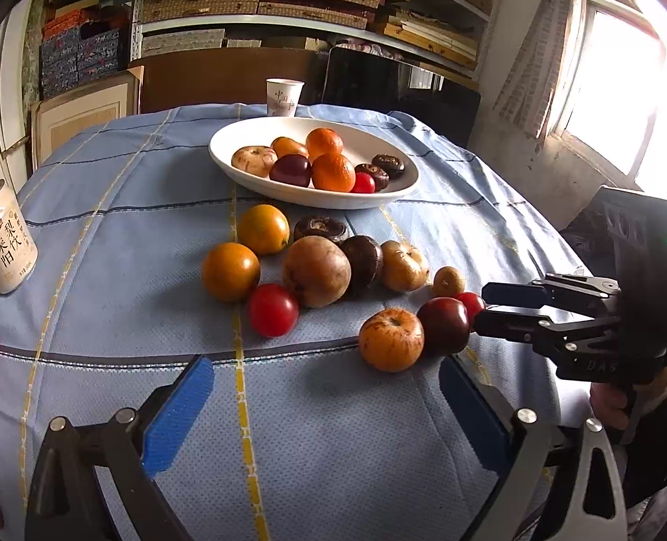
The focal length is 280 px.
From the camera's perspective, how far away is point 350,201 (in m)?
0.235

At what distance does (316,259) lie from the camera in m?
0.159

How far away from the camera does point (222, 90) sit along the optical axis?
39.15 inches

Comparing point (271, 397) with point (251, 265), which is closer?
point (271, 397)

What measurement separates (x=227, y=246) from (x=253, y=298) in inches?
1.49

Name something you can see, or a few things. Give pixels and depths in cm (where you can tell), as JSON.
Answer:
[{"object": "red tomato", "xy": [471, 302], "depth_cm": 18.2}, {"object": "paper cup", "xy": [284, 97], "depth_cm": 43.3}, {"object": "speckled orange apple", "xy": [391, 340], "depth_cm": 14.4}, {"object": "white plate", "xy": [402, 189]}, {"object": "drink can", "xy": [3, 241]}]

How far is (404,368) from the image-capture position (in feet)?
0.484

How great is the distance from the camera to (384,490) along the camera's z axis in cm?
10.3

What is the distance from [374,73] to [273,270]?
1303 mm

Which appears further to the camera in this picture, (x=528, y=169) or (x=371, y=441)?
(x=528, y=169)

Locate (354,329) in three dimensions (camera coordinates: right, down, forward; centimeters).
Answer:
(1.3, 3.8, 17.7)

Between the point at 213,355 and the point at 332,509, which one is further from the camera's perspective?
the point at 213,355

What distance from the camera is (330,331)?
17.2cm

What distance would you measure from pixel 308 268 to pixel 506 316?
0.416 ft

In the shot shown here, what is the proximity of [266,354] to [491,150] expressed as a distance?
69.91 inches

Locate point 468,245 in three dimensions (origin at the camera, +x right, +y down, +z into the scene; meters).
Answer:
(0.151, -0.029, 0.285)

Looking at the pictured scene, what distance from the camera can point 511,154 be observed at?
1.267m

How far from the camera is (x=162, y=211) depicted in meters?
0.224
